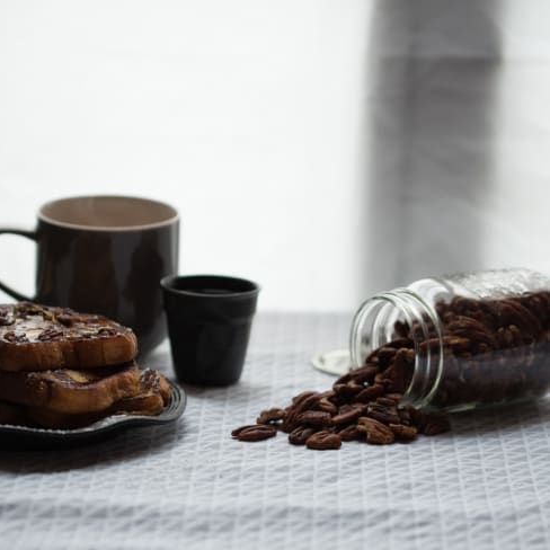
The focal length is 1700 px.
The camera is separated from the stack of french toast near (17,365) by 107 cm.
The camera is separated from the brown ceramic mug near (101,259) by 125 cm.
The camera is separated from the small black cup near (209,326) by 122 cm.
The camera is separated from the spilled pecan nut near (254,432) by 113 cm.
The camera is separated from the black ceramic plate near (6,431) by 106 cm.
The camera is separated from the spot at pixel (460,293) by 118 cm.
